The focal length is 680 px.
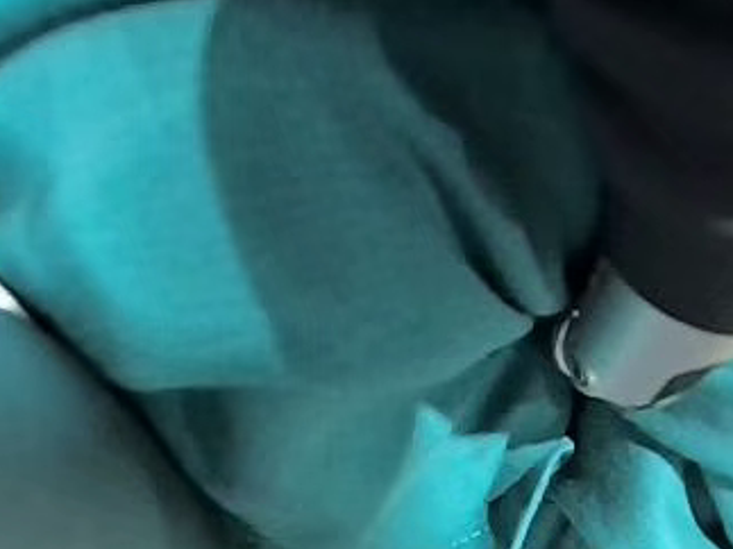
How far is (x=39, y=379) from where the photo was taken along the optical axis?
78 mm

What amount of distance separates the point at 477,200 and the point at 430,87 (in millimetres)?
13

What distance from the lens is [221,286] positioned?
7.6 centimetres

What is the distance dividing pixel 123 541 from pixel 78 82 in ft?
0.163

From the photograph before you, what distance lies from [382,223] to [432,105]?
0.013 meters

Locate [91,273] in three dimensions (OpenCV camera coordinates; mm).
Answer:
(-29, 0, 77)

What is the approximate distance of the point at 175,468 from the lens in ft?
0.295

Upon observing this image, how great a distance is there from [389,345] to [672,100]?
0.037m

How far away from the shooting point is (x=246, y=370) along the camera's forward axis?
77mm

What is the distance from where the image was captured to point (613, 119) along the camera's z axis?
0.067m

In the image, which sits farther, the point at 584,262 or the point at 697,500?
the point at 697,500

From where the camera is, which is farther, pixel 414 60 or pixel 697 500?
pixel 697 500

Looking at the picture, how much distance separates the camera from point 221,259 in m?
0.076

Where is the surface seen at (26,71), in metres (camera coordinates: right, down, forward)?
(-0.036, -0.021, 0.078)

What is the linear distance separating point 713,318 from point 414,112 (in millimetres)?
41

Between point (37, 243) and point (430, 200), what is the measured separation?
0.043 m

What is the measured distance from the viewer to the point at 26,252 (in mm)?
80

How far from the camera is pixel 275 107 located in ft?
0.240

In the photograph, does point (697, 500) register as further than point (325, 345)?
Yes

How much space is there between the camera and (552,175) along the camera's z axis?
0.242ft

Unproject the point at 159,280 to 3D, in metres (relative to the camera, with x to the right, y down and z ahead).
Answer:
(-0.022, 0.001, 0.077)
